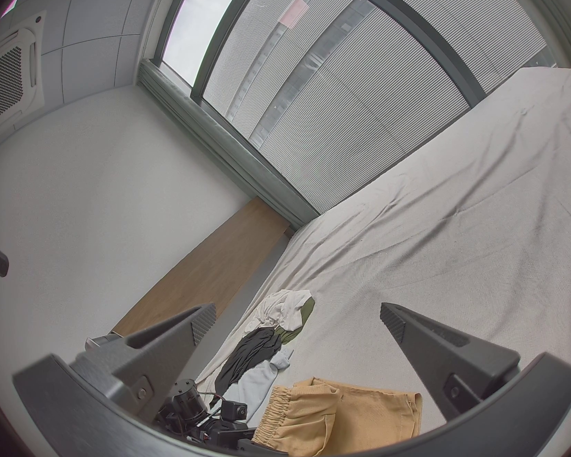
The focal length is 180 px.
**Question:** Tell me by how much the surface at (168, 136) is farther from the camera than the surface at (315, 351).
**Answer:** 0.956m

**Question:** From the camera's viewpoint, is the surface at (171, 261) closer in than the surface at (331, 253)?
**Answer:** No

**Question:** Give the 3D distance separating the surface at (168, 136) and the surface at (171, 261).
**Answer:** 1.149m

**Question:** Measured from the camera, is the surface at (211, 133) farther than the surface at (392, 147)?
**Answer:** Yes

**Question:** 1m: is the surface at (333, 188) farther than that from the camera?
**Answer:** Yes

